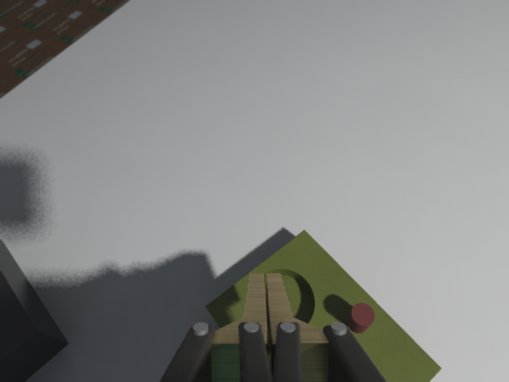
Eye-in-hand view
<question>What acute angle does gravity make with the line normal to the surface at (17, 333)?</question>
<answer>0 degrees</answer>
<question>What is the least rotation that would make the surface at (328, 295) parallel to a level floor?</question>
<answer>0 degrees</answer>
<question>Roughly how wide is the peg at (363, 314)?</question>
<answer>0.010 metres</answer>
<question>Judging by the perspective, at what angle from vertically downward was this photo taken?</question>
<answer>34 degrees</answer>
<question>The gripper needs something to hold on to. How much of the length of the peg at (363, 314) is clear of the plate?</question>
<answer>0.015 metres</answer>
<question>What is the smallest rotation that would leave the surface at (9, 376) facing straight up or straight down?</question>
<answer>90 degrees</answer>
